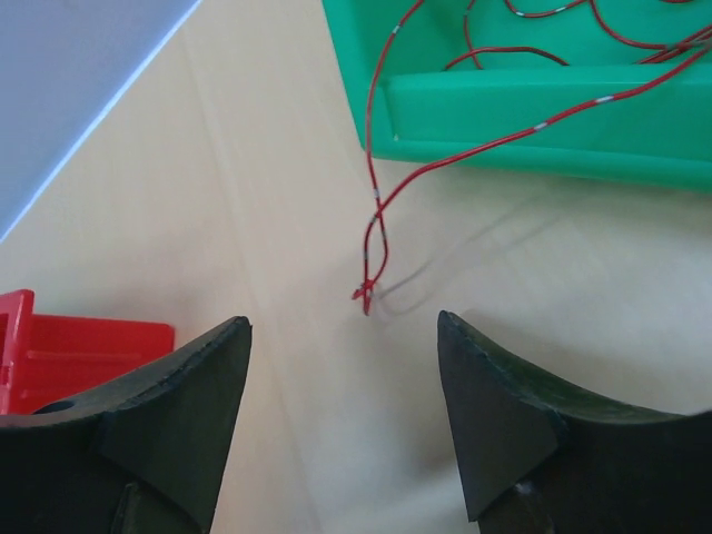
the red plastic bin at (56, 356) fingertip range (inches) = 5.1
